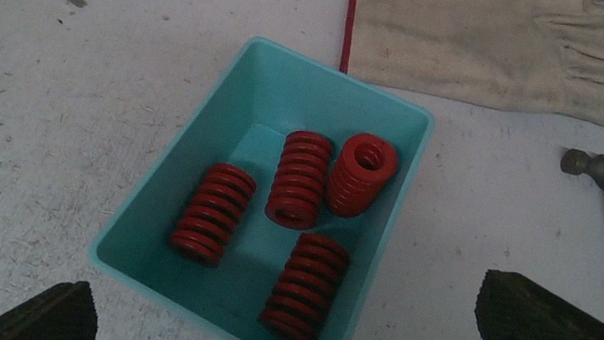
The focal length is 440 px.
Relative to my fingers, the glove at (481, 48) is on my right.
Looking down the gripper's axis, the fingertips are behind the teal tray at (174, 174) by eleven centimetres.
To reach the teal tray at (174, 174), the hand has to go left.
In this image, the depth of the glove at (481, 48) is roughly thirty-three centimetres.
